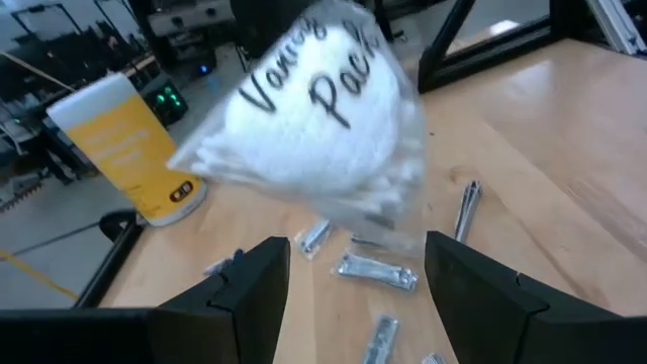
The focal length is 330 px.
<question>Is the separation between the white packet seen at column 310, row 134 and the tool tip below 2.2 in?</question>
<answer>Yes.</answer>
